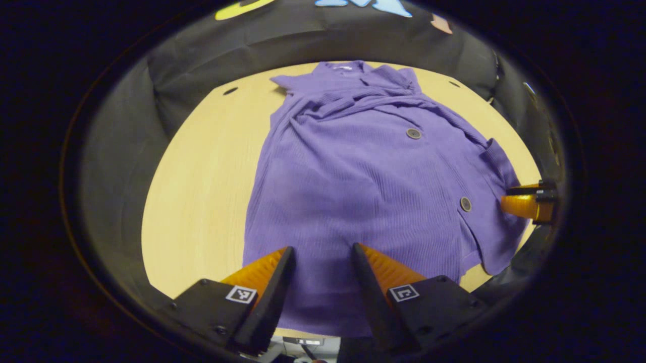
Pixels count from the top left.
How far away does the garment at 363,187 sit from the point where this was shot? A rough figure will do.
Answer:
167mm
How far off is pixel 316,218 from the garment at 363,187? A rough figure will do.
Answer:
61mm
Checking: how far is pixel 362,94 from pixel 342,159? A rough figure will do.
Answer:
153mm
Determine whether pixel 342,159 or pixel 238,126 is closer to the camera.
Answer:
Pixel 342,159
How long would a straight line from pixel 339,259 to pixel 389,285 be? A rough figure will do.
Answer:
67mm
